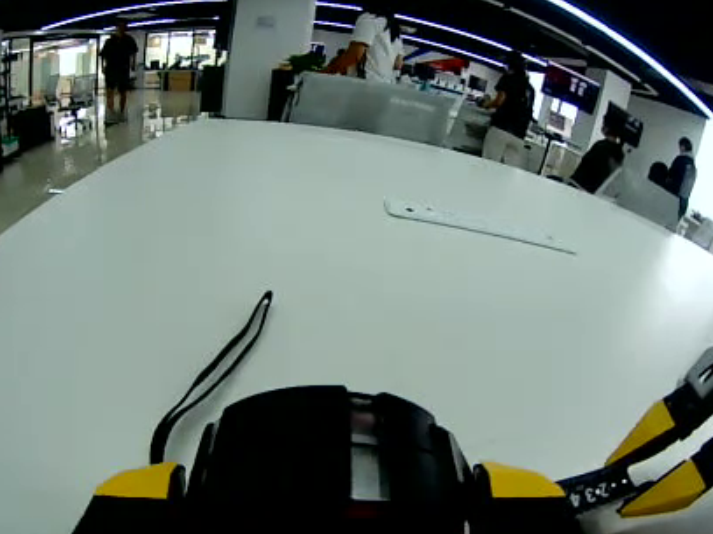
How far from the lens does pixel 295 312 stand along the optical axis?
252 mm

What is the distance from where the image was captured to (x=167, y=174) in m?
0.466

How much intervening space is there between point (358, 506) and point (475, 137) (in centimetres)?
341.6

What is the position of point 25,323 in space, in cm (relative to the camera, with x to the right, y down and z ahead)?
(-23.4, 3.3, 18.1)

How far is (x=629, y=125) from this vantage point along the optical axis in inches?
118.99

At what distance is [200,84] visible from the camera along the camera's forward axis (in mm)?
4686

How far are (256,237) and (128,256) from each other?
0.121 metres

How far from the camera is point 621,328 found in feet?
1.063

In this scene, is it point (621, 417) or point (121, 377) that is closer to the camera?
point (121, 377)

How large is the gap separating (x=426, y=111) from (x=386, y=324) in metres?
0.935

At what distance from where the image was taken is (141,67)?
4669 mm

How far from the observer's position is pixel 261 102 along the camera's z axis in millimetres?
4697

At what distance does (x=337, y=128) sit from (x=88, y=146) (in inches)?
148.20

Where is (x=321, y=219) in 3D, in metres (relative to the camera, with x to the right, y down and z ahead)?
(-0.038, -0.052, 0.399)

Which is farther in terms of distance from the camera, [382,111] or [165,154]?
[382,111]

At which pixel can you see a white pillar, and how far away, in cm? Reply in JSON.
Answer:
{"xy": [263, 41], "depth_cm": 434.8}

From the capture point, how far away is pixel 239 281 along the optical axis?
274 mm

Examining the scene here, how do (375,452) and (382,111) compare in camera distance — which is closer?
(375,452)
